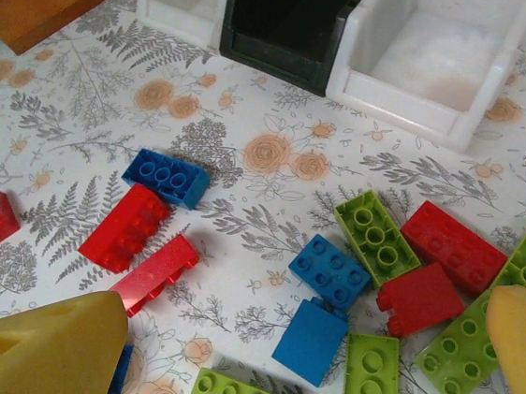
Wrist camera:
Q: Can I get the width of the blue brick at 338,279? [metres] Round it. Answer in JSON.
A: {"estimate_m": 0.03}
Q: Distance of the red block at 471,262 from the lens? [metres] Round it. Answer in JSON.
A: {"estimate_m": 0.24}
Q: Estimate how far from the lens the blue brick at 338,279 is. [metres] Round it. Answer in JSON.
A: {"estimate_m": 0.24}
Q: So how far is the blue brick at 338,279 from the red block at 471,262? [metres] Round it. Answer in JSON.
A: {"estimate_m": 0.09}
